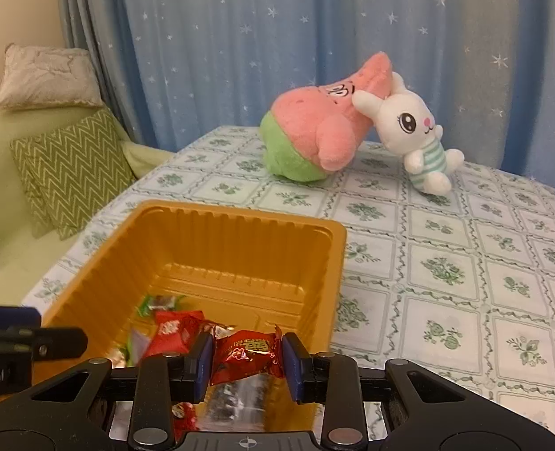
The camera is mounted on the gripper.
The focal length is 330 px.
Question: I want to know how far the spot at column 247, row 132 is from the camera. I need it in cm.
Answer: 70.5 cm

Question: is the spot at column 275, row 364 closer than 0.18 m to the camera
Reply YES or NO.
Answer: YES

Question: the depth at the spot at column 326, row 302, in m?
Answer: 0.226 m

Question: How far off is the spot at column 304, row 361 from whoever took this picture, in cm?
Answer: 10.0 cm

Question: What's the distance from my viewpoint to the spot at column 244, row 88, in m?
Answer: 0.909 m

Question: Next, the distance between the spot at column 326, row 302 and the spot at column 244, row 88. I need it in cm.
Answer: 82.8 cm

